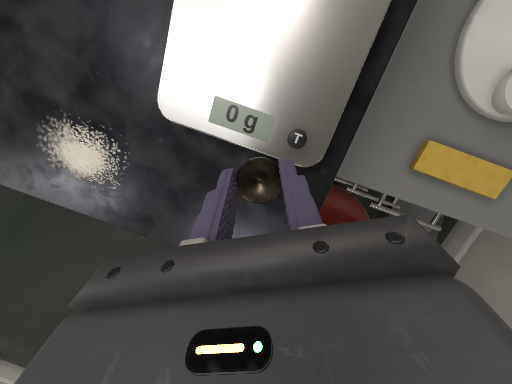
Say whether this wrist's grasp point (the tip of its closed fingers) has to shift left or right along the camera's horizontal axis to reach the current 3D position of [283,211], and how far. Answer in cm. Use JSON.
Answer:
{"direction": "right", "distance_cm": 2.9}

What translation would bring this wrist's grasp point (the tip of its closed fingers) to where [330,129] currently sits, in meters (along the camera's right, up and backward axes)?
(0.066, 0.043, -0.023)

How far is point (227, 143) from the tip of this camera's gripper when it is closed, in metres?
0.073

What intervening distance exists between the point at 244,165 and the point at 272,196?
32 millimetres

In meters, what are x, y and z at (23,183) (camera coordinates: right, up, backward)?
(-0.293, 0.011, -0.243)

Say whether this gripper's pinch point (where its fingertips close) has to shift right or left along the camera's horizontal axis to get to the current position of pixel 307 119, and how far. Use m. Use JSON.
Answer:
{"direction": "right", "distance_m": 0.045}

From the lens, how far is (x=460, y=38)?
27.7 centimetres

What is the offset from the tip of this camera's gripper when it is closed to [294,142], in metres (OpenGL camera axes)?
(0.034, 0.032, -0.027)

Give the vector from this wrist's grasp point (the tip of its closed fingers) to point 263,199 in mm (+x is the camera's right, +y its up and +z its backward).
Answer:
(4, -20, 1)

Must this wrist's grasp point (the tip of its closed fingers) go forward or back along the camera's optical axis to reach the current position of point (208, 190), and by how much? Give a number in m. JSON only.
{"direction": "forward", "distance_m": 0.069}

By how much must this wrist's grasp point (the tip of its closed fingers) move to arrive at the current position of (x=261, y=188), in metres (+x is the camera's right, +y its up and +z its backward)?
(0.003, -0.011, 0.003)

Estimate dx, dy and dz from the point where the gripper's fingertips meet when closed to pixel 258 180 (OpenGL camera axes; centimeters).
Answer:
(0.0, -0.5, 0.3)

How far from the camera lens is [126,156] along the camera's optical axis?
0.220 m

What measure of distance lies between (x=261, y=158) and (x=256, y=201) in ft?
0.110

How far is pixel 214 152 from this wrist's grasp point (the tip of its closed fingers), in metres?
0.079

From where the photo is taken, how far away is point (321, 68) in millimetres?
164

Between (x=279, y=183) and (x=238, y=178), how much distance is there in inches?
1.25

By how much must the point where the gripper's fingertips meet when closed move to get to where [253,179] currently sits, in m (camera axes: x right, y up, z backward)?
(-0.004, -0.004, 0.004)

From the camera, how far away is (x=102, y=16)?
186 millimetres

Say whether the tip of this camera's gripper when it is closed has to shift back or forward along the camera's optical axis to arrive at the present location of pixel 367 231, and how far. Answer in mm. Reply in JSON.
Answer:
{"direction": "back", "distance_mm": 93}
